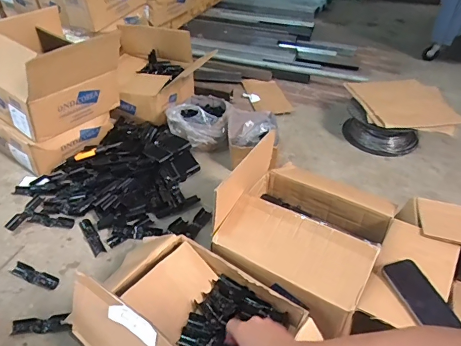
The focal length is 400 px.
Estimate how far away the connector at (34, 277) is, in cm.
94.7
